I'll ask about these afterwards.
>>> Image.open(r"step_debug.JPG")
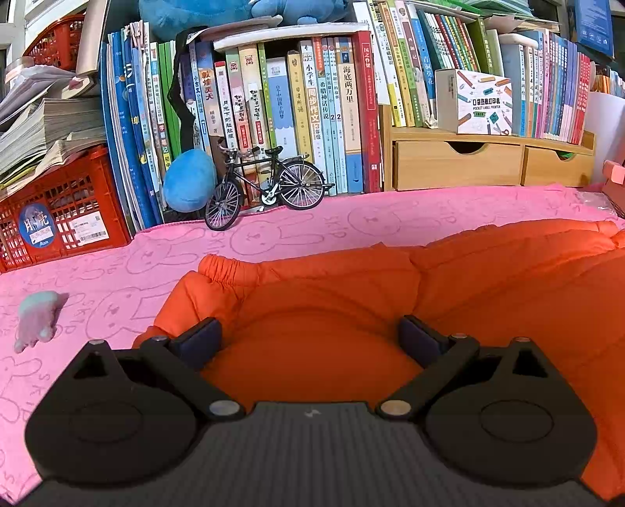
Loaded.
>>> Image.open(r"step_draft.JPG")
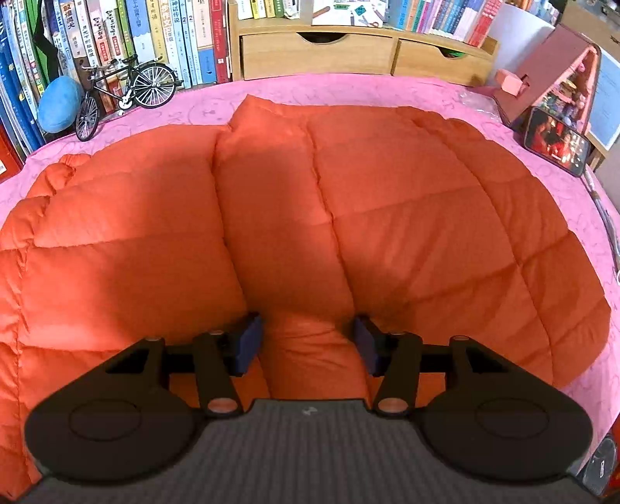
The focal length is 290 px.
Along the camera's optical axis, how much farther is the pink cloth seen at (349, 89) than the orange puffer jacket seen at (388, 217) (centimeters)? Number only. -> 19.6
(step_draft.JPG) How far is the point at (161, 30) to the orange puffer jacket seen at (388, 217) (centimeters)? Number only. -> 38.5
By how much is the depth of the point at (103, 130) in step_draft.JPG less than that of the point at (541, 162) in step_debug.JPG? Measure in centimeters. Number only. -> 6.9
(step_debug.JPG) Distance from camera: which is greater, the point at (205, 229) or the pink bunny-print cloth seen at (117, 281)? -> point at (205, 229)
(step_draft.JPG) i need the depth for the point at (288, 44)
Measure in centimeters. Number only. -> 31.3
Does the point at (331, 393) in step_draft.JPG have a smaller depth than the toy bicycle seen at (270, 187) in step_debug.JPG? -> Yes.
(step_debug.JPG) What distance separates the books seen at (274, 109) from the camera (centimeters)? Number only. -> 35.2
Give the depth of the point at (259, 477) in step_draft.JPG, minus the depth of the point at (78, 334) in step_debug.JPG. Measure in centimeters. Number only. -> -14.9
